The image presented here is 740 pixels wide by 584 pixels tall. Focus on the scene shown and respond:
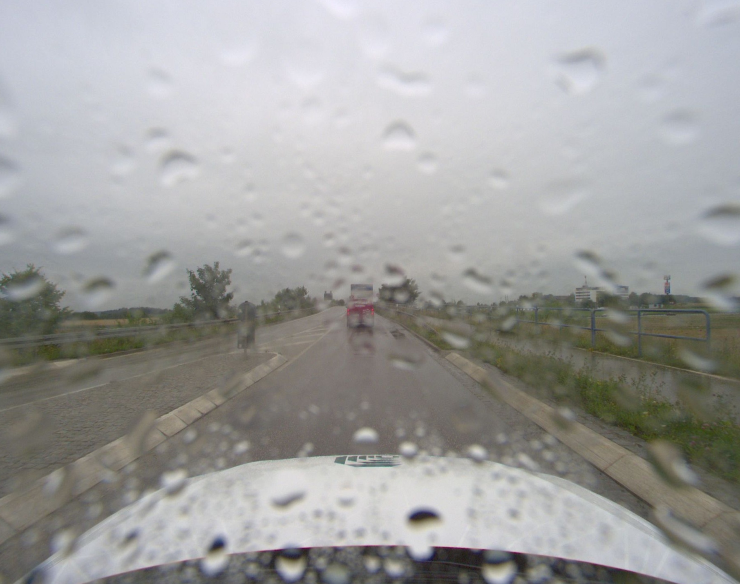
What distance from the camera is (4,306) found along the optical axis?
55.3 ft

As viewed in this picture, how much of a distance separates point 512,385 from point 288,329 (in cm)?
2061

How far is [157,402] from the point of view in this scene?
18.5ft

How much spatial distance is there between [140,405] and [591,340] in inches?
478

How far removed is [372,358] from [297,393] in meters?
18.6

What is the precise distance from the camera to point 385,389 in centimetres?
737

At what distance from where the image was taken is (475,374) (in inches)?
331

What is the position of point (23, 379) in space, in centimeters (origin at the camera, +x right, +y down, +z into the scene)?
(-839, 209, 937)

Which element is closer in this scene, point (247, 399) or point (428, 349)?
point (247, 399)

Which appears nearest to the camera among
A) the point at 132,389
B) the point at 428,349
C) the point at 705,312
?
the point at 132,389

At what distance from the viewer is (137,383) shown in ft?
23.7

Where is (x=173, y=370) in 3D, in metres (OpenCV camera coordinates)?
(-4.46, 1.76, 8.86)

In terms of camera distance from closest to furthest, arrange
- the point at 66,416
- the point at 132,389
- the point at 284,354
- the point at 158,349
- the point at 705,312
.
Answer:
the point at 66,416
the point at 132,389
the point at 705,312
the point at 284,354
the point at 158,349

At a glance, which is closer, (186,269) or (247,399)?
(247,399)

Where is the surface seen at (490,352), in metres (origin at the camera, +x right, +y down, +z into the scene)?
(2.92, 1.45, 9.61)

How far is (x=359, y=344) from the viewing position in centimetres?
2565

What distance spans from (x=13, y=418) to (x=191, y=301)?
2740 centimetres

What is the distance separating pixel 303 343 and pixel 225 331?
8.24m

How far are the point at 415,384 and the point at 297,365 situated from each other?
12.8 ft

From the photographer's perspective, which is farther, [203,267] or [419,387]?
[203,267]

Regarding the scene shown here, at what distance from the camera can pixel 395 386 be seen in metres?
7.67

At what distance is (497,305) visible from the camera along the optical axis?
19.1 meters

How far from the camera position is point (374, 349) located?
25495 mm
